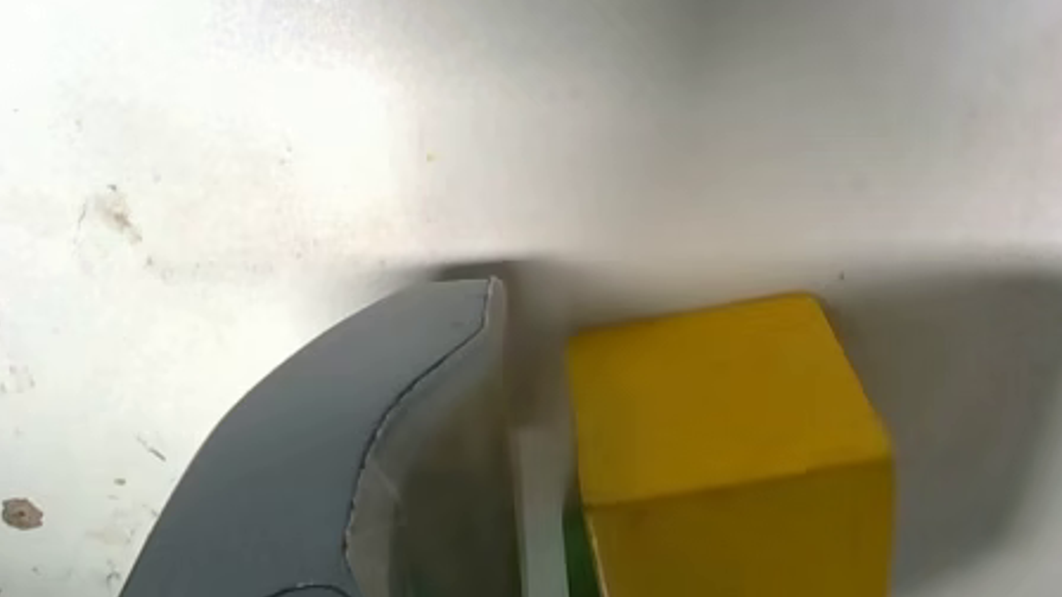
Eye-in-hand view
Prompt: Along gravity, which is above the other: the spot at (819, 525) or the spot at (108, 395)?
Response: The spot at (819, 525)

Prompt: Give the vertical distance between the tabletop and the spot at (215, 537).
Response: ~2.7 inches

